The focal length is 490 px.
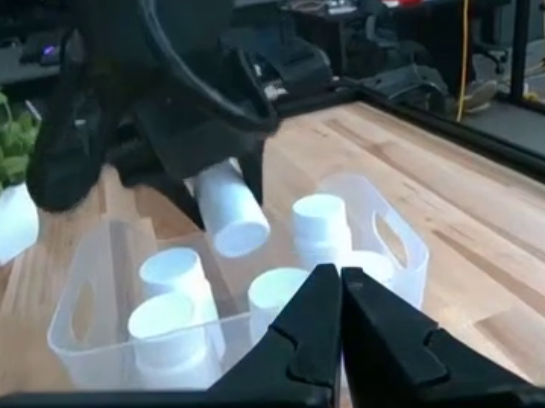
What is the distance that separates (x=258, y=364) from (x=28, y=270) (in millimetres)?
462

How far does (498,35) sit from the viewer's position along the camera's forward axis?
3.376 m

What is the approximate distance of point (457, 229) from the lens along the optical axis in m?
0.419

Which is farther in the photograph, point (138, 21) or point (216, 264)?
point (216, 264)

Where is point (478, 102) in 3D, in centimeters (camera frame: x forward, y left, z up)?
(323.8, -139.6, 68.8)

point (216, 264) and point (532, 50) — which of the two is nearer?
point (216, 264)

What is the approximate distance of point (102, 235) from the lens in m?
0.344

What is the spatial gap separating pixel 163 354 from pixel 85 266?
4.23 inches

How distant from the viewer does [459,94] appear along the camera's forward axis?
10.046ft

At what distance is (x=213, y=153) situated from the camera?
0.257m

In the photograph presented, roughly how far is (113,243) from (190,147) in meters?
0.142

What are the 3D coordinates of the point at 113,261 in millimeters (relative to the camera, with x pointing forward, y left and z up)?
(357, 113, -41)

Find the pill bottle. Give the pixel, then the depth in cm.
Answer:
[231, 211], 31.7 cm

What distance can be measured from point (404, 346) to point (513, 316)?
29.2cm

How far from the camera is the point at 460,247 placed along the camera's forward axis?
393 millimetres

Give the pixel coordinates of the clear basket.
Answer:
[395,238]

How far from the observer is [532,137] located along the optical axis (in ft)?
8.898

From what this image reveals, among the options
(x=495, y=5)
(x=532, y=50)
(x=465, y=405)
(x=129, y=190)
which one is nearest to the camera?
(x=465, y=405)

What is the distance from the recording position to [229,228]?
31.4 cm
